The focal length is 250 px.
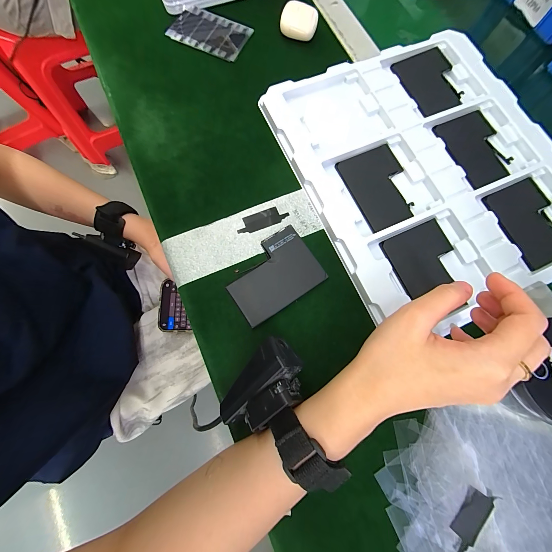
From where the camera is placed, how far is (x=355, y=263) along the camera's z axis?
243mm

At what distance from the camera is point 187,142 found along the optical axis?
284 millimetres

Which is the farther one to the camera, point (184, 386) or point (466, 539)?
point (184, 386)

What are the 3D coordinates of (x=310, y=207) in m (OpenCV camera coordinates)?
(0.038, -0.075, 0.271)

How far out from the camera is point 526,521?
204 millimetres

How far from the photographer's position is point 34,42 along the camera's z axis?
27.20 inches

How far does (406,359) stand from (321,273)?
112 millimetres

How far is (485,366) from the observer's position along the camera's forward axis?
136mm

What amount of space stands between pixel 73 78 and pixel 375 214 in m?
1.51

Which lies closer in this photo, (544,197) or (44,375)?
(44,375)

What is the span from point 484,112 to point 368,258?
26.2 centimetres

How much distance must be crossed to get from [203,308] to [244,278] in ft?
0.16

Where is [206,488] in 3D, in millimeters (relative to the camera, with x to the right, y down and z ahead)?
(-49, 150, 173)

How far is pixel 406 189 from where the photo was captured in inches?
10.90

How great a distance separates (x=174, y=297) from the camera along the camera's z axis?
37.8 centimetres

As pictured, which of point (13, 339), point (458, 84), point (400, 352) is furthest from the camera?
point (458, 84)

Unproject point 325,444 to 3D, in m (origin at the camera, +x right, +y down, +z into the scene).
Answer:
(0.031, 0.108, 0.157)

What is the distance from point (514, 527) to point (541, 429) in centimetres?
8.3

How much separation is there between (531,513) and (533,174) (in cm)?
33.6

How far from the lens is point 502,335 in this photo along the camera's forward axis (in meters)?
0.14

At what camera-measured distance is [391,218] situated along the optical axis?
0.26 m

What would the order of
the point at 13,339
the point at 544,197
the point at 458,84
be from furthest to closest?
1. the point at 458,84
2. the point at 544,197
3. the point at 13,339
